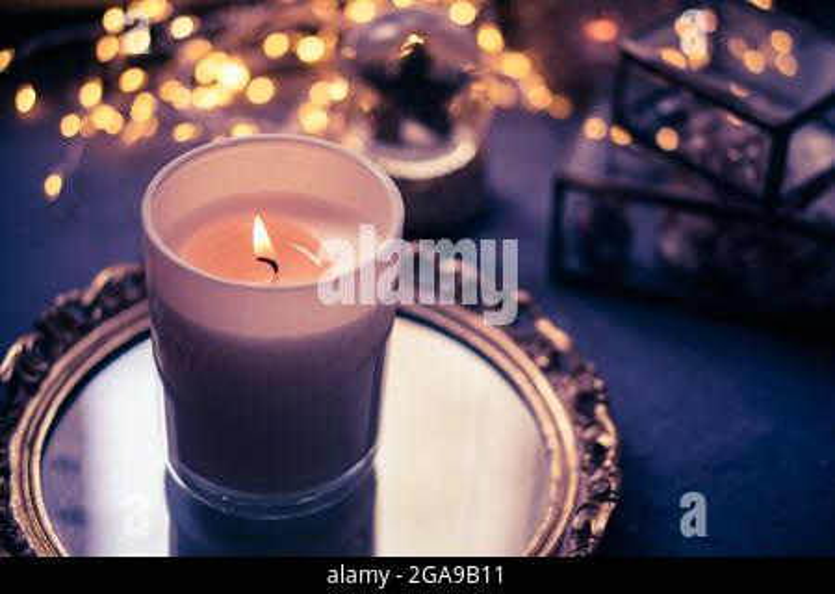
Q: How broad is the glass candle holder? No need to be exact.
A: 7 centimetres
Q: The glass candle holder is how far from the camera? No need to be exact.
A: Somewhere near 52 centimetres.
